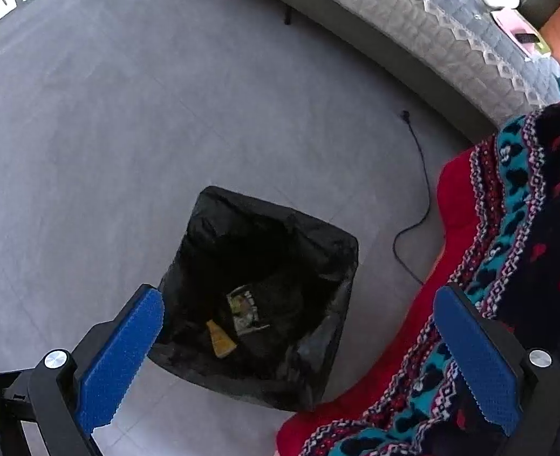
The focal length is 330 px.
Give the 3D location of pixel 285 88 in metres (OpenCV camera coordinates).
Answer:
(0.015, -0.447, 1.014)

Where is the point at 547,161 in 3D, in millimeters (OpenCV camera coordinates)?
(504, -117, 474)

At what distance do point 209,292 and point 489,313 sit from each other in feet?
1.74

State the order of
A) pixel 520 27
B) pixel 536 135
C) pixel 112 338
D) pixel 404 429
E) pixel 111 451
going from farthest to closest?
pixel 520 27
pixel 111 451
pixel 536 135
pixel 404 429
pixel 112 338

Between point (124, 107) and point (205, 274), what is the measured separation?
24.32 inches

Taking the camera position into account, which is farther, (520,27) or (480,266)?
(520,27)

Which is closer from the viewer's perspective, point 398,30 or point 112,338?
point 112,338

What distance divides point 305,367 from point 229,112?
2.424ft

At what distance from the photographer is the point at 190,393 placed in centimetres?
68.0

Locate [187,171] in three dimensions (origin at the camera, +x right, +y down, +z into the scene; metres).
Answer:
(-0.251, -0.149, 0.870)

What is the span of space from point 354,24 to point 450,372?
0.93 metres

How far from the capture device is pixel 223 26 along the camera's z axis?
108.0cm

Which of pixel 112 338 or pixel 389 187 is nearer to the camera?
pixel 112 338

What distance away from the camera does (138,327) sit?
9.3 centimetres

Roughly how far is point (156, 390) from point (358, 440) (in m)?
0.48

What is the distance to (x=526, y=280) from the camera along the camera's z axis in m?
0.38

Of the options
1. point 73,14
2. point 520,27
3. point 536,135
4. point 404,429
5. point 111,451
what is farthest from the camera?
point 73,14

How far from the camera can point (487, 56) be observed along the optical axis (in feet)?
2.08

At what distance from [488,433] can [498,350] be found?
328 millimetres

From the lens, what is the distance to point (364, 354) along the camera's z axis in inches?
30.13

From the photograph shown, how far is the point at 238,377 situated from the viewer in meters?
0.51

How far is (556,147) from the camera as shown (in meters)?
0.45

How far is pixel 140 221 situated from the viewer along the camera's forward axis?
0.81m
